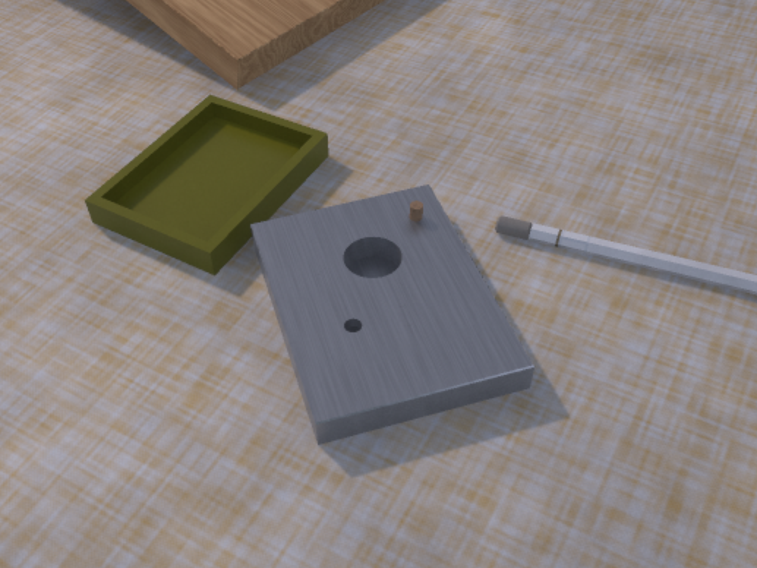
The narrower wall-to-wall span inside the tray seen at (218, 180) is 2 in.
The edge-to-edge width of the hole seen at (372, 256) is 1 in.
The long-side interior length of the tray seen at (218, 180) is 3 in.
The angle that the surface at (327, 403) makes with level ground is 0°.
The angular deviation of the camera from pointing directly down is 44°.
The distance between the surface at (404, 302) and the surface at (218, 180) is 5 in.
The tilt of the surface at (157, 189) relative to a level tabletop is 0°.
